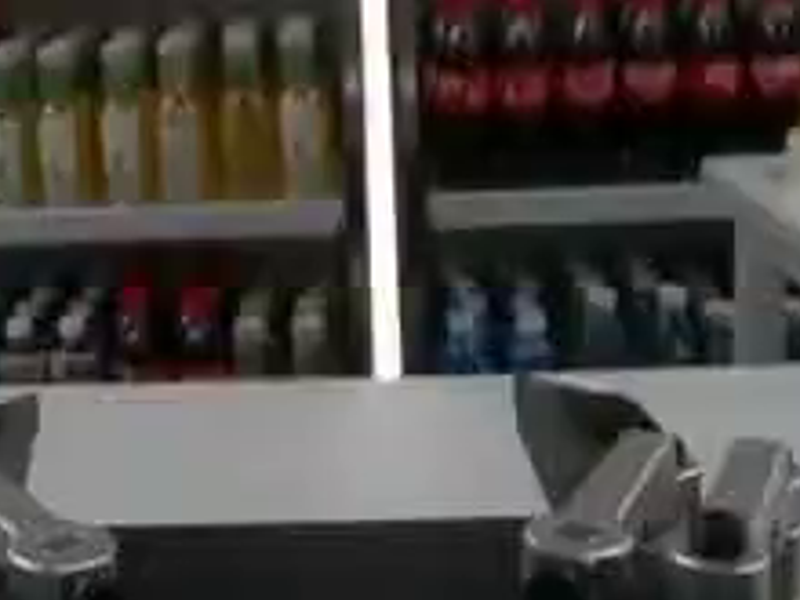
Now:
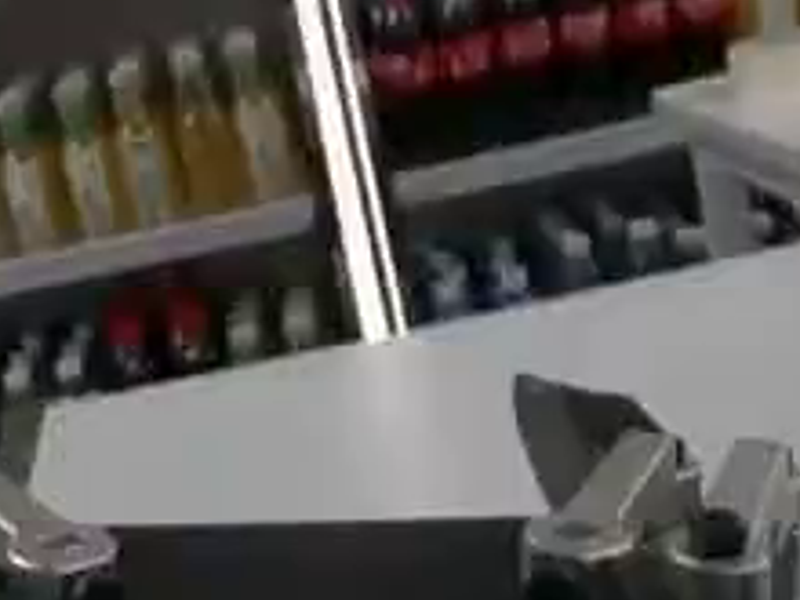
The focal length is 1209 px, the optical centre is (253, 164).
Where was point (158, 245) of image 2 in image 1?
[180, 221]
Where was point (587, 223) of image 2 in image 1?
[617, 279]
